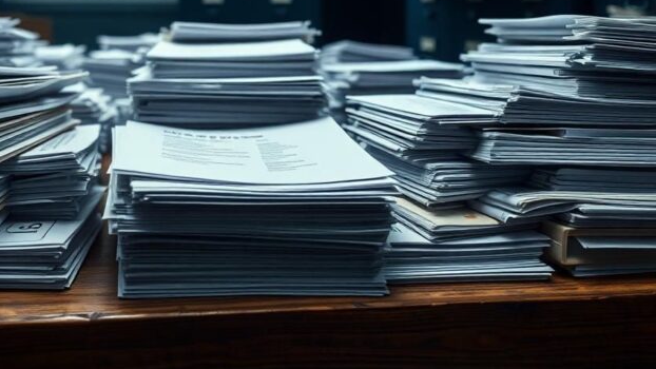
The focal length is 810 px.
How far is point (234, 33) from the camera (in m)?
1.26
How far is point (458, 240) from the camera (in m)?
0.75
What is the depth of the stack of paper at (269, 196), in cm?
69.7
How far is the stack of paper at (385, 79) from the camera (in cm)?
135.0
